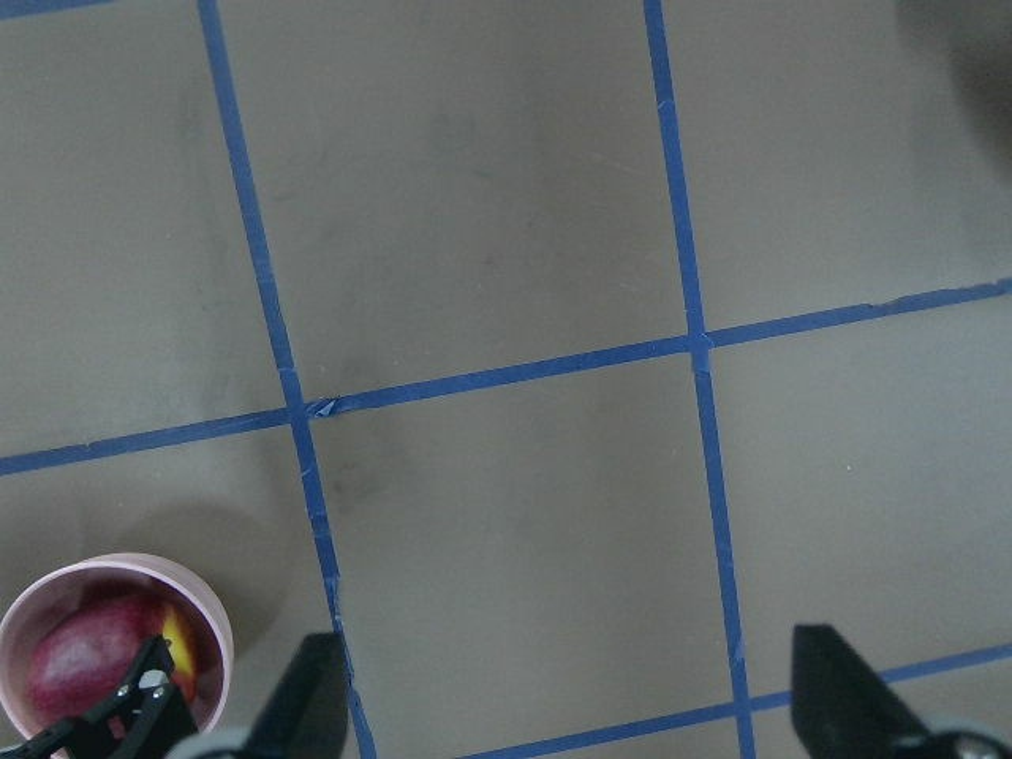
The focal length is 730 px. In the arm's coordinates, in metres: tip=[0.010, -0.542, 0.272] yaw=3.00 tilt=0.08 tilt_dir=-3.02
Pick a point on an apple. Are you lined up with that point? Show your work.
Apple: pixel (86, 655)
Going straight down, the gripper lands at: (499, 443)
Gap right in the picture ≈ -0.213 m
Gap up in the picture ≈ -0.091 m
Picture right, in the arm's axes = (cos(yaw), sin(yaw)) = (cos(3.00), sin(3.00)) = (-0.990, 0.141)
Picture up, in the arm's axes = (-sin(yaw), cos(yaw)) = (-0.141, -0.990)
Move = gap right · picture right + gap up · picture up = -0.213 · (-0.990, 0.141) + (-0.091) · (-0.141, -0.990) = (0.224, 0.060) m
New position = tip + move = (0.010, -0.542) + (0.224, 0.060) = (0.234, -0.482) m
Length of the move = √(0.224² + 0.060²) = 0.232 m
Lined up (within 0.02 m)? 0.232 ≥ 0.02, so no
